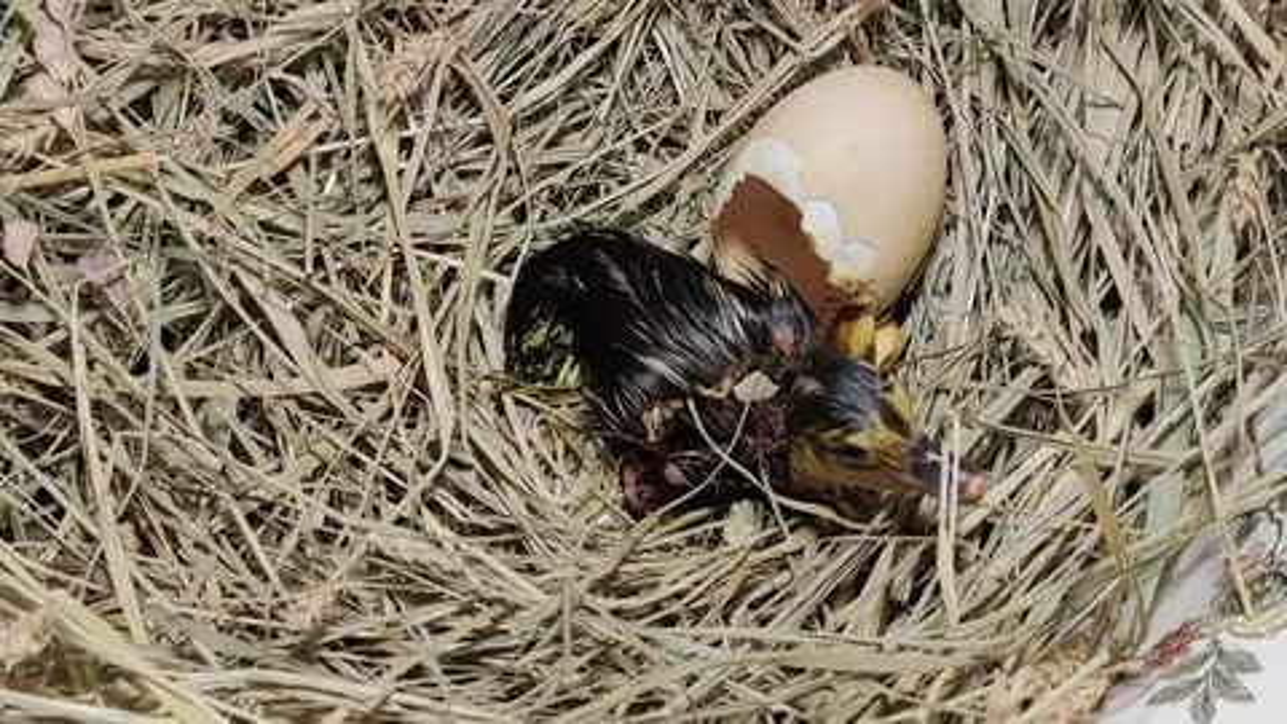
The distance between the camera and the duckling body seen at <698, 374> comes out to 0.74m.
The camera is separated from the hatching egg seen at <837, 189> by 0.73m.
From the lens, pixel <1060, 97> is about 0.76m away.
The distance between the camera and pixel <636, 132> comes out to 0.80m.
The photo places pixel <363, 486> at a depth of 0.75m.
